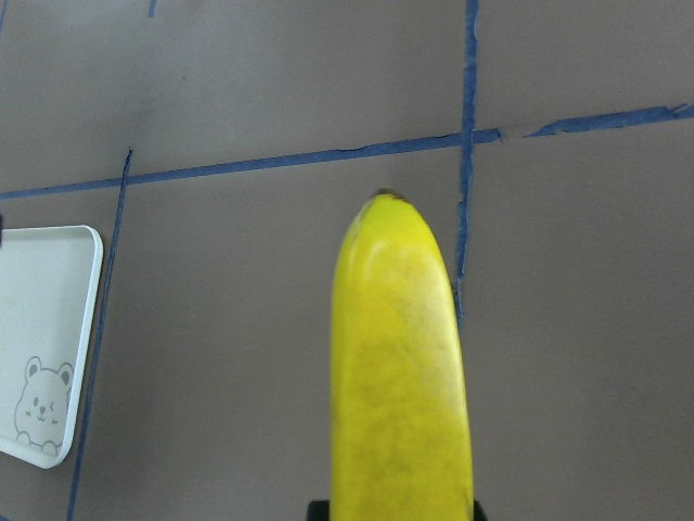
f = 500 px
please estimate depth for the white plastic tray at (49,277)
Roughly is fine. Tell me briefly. The white plastic tray at (49,277) sits about 24 inches away.
